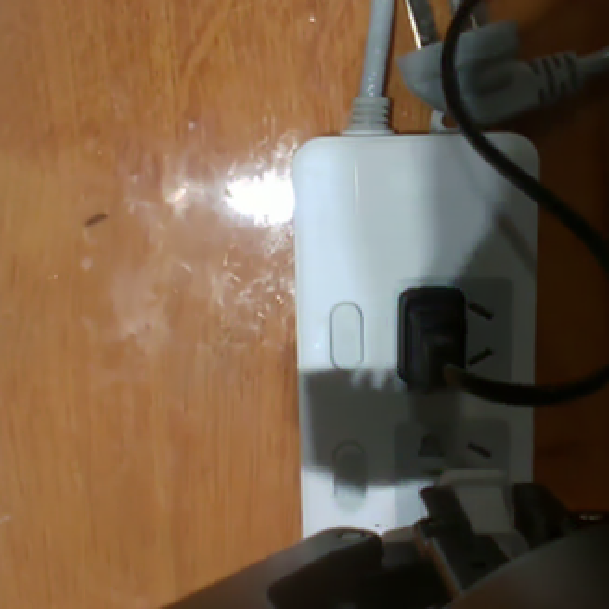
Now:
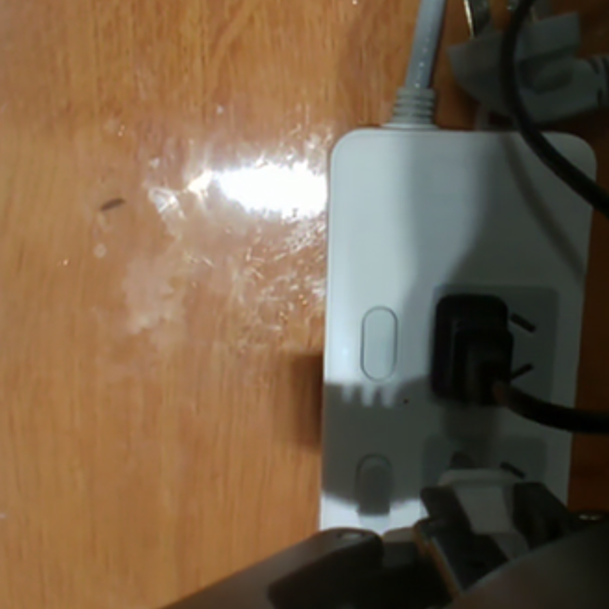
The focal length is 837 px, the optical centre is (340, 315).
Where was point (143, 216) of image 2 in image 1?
[126, 228]
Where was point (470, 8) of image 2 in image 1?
[415, 21]
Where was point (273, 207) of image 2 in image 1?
[246, 213]
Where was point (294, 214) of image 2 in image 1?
[265, 220]
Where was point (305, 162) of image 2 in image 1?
[273, 170]
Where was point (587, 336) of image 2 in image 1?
[549, 323]
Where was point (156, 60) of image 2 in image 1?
[130, 83]
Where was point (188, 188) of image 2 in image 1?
[166, 200]
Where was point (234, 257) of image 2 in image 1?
[212, 263]
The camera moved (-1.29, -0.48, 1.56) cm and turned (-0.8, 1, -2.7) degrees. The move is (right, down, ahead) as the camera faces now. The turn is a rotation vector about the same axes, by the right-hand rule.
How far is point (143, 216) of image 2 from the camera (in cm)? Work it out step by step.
Same point in image 1: (126, 228)
Lens distortion: small
Corrected for the turn = (126, 228) rotated by (0.8, -1, 2.7) degrees = (115, 205)
Parallax in x = 115 − 143 = -28 px
Pixels from centre = 115 − 340 = -225 px
Depth = (focal length × move right − pixels from centre × move ahead) / parallax = (837 × (-1.29) − (-225) × 1.56) / (-28) = (-1079.73 − (-351)) / (-28) = -728.73 / (-28) = 26.0 cm
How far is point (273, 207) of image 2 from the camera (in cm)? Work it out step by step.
Same point in image 1: (246, 213)
Lens distortion: small
Corrected for the turn = (246, 213) rotated by (0.8, -1, 2.7) degrees = (236, 196)
Parallax in x = 236 − 273 = -37 px
Pixels from centre = 236 − 340 = -104 px
Depth = (focal length × move right − pixels from centre × move ahead) / parallax = (837 × (-1.29) − (-104) × 1.56) / (-37) = (-1079.73 − (-162.24)) / (-37) = -917.49 / (-37) = 24.8 cm
